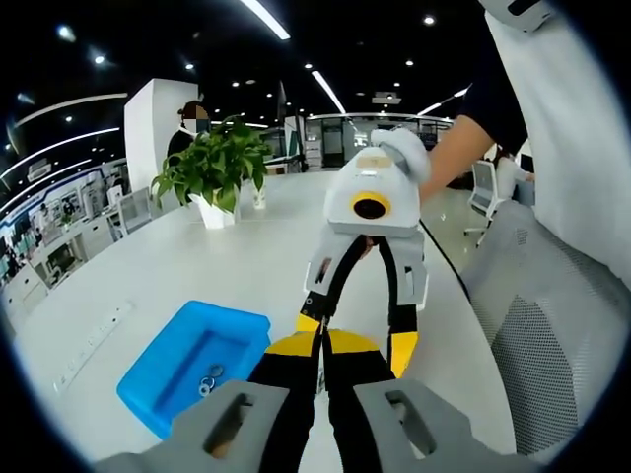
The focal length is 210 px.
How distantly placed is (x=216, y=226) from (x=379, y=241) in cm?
57.7

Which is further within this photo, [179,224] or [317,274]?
[179,224]

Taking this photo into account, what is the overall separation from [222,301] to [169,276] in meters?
0.186

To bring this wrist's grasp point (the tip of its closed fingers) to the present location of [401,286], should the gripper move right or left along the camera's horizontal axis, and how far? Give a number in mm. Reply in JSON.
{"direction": "right", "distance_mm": 62}

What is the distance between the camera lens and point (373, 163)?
135 mm

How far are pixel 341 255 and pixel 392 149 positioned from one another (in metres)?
0.099

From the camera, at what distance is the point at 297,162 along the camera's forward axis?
1994 mm

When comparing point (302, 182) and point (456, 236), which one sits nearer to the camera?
point (302, 182)

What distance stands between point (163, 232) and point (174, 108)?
9.560 feet

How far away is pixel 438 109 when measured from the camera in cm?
444.5

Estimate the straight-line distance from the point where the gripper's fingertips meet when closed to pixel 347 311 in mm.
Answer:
162

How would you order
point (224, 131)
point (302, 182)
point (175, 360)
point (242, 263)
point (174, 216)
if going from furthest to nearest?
point (302, 182)
point (174, 216)
point (224, 131)
point (242, 263)
point (175, 360)

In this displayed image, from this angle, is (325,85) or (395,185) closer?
(395,185)

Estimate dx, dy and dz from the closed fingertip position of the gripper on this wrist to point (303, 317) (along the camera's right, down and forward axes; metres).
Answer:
(-0.017, 0.010, 0.050)

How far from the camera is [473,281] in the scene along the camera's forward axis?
0.267m

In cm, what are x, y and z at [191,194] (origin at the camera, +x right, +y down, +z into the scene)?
(-39.5, -13.2, 54.9)

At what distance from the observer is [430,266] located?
1.120 feet

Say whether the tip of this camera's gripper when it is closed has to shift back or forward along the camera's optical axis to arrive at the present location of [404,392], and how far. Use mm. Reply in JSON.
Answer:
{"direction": "back", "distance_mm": 69}

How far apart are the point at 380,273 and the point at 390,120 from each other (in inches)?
236.96

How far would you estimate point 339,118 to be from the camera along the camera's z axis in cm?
504.9

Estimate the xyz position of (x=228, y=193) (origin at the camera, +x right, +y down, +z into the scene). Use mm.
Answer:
(-248, -119, 521)

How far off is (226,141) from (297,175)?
1083 millimetres

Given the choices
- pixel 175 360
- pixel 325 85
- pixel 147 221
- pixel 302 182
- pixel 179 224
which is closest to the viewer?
pixel 175 360

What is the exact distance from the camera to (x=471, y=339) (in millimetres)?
183

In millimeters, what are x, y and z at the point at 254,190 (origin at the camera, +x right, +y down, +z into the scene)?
(-235, -170, 723)

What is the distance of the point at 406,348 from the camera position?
0.127m

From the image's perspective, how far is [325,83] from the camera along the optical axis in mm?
3656
